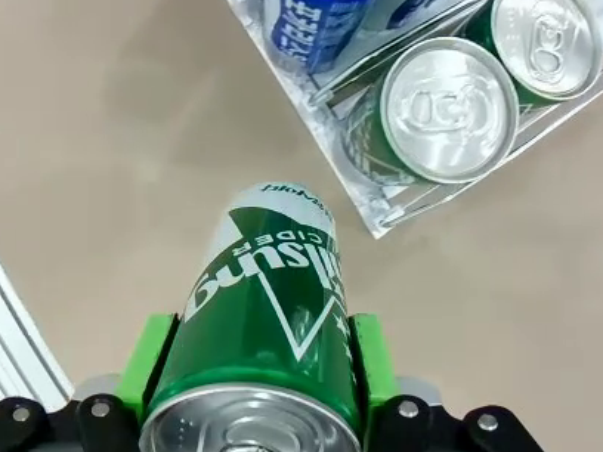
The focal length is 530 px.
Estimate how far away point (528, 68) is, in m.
0.179
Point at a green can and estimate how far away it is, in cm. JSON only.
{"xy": [254, 418], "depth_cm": 9.7}
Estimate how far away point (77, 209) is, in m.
0.327
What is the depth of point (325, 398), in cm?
9.7
